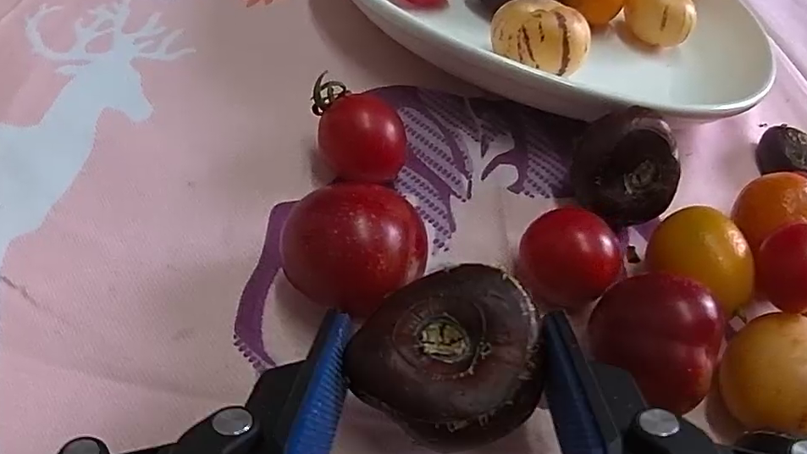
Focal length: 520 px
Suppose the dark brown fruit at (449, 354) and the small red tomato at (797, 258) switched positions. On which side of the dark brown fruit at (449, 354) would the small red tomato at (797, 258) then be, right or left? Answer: Left.
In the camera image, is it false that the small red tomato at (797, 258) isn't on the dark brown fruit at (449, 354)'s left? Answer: No.
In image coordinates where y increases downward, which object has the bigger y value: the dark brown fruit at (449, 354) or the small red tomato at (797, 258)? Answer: The dark brown fruit.
